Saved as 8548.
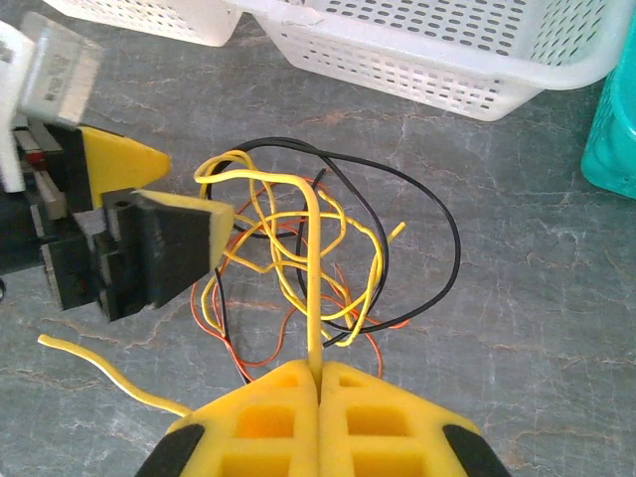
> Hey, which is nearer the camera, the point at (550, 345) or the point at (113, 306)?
the point at (113, 306)
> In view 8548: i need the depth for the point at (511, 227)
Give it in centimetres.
about 29.4 centimeters
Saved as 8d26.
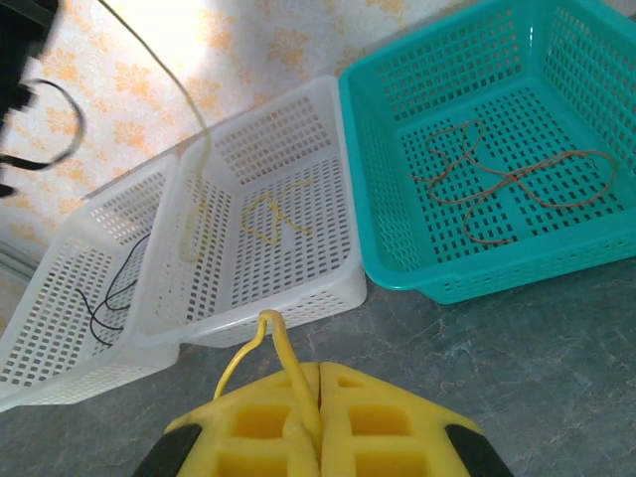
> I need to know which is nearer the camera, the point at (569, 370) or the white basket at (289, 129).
the point at (569, 370)
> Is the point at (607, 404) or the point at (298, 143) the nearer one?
the point at (607, 404)
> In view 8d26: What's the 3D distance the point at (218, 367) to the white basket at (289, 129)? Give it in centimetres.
about 34.2 centimeters
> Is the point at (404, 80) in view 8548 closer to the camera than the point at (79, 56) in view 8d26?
yes
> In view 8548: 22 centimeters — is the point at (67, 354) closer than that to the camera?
no
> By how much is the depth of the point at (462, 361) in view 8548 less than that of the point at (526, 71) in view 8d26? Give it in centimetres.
21.2 centimeters
